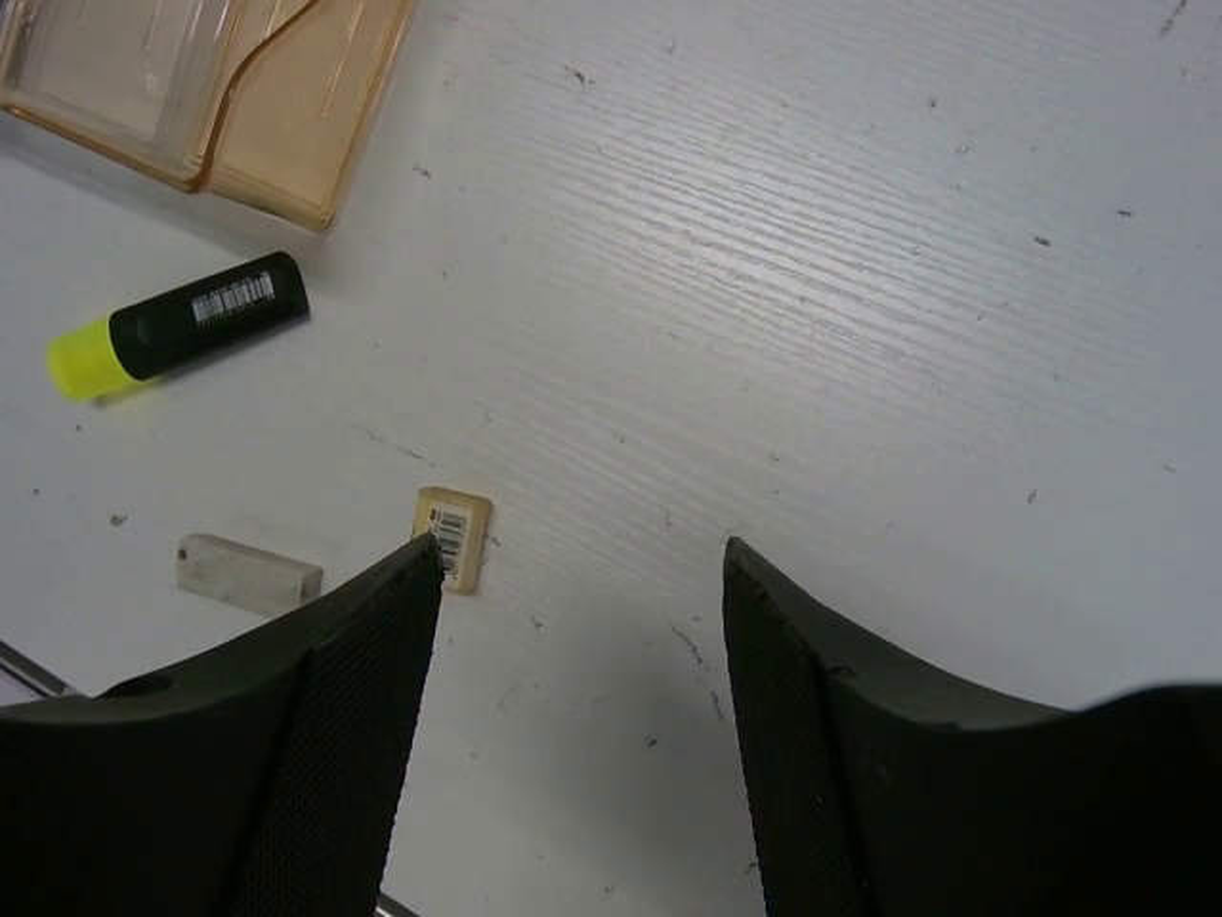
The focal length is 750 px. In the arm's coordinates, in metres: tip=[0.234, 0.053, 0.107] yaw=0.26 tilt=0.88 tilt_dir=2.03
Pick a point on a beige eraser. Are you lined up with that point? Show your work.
Beige eraser: pixel (455, 516)
Spot straight below the gripper: (661, 512)
Offset right in the image ≈ -0.068 m
Offset up in the image ≈ -0.003 m
Image right, in the arm's axes = (cos(yaw), sin(yaw)) = (cos(0.26), sin(0.26)) = (0.966, 0.257)
Image up, in the arm's axes = (-sin(yaw), cos(yaw)) = (-0.257, 0.966)
Move = offset right * image right + offset up * image up = -0.068 * (0.966, 0.257) + (-0.003) * (-0.257, 0.966) = (-0.065, -0.020) m
Target = tip + move = (0.234, 0.053) + (-0.065, -0.020) = (0.169, 0.033) m
Length of the move = sqrt((-0.065)^2 + (-0.020)^2) = 0.068 m
Lined up (within 0.02 m)? 0.068 >= 0.02, so no
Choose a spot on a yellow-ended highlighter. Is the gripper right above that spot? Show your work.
Yellow-ended highlighter: pixel (197, 319)
Spot straight below the gripper: (661, 512)
Offset right in the image ≈ -0.167 m
Offset up in the image ≈ 0.065 m
Image right, in the arm's axes = (cos(yaw), sin(yaw)) = (cos(0.26), sin(0.26)) = (0.966, 0.257)
Image up, in the arm's axes = (-sin(yaw), cos(yaw)) = (-0.257, 0.966)
Move = offset right * image right + offset up * image up = -0.167 * (0.966, 0.257) + 0.065 * (-0.257, 0.966) = (-0.178, 0.020) m
Target = tip + move = (0.234, 0.053) + (-0.178, 0.020) = (0.056, 0.073) m
Length of the move = sqrt((-0.178)^2 + 0.020^2) = 0.179 m
Lined up (within 0.02 m)? 0.179 >= 0.02, so no
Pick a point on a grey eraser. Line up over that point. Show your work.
Grey eraser: pixel (249, 577)
Spot straight below the gripper: (661, 512)
Offset right in the image ≈ -0.150 m
Offset up in the image ≈ -0.028 m
Image right, in the arm's axes = (cos(yaw), sin(yaw)) = (cos(0.26), sin(0.26)) = (0.966, 0.257)
Image up, in the arm's axes = (-sin(yaw), cos(yaw)) = (-0.257, 0.966)
Move = offset right * image right + offset up * image up = -0.150 * (0.966, 0.257) + (-0.028) * (-0.257, 0.966) = (-0.138, -0.066) m
Target = tip + move = (0.234, 0.053) + (-0.138, -0.066) = (0.096, -0.013) m
Length of the move = sqrt((-0.138)^2 + (-0.066)^2) = 0.153 m
Already lined up (within 0.02 m)? 0.153 >= 0.02, so no
